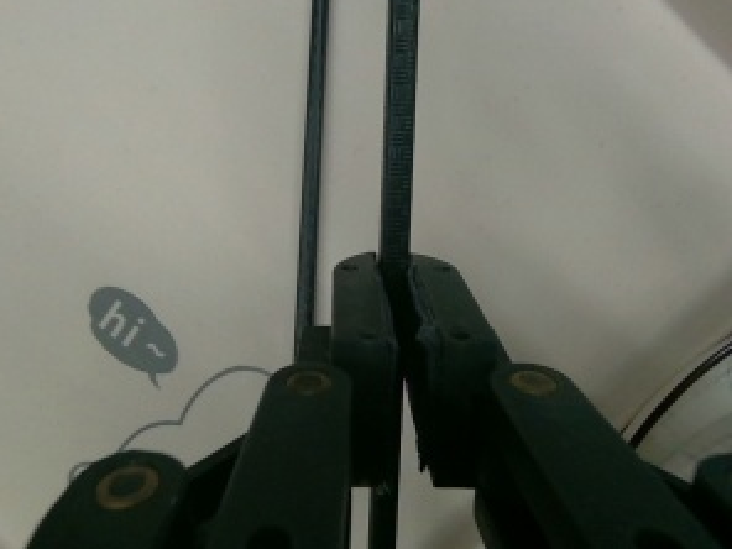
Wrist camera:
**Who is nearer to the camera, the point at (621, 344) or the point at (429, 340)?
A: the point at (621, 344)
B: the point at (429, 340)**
B

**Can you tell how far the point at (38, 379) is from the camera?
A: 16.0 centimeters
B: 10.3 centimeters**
A

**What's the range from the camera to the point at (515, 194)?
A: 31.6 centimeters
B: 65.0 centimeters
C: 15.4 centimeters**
C

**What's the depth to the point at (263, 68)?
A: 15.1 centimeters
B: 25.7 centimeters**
A

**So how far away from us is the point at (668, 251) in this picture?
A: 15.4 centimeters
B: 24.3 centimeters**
A

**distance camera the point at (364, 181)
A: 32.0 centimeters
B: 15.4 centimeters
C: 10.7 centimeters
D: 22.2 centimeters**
B

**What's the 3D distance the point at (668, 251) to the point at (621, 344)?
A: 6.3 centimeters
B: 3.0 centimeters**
B

